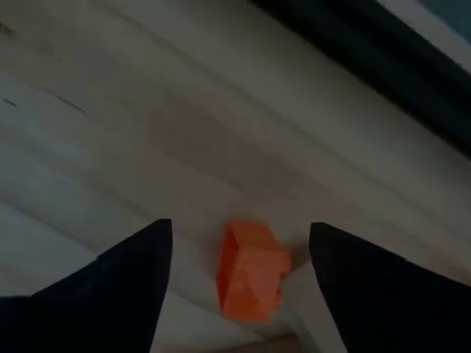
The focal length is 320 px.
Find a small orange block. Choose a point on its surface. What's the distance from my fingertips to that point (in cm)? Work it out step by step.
Where the fingertips would meet: pixel (245, 232), depth ≈ 10.9 cm
Small orange block: pixel (254, 268), depth ≈ 12.8 cm
Forward = object depth - fingertip depth = 12.8 - 10.9 = 1.9 cm
Right of the fingertips ≈ 0.6 cm
Down from the fingertips ≈ 1.8 cm
Total distance = √(forward² + right² + down²) = √(1.9² + 0.6² + 1.8²) = 2.7 cm
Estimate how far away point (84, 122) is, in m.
0.139
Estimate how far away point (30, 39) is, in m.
0.131
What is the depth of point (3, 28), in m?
0.130
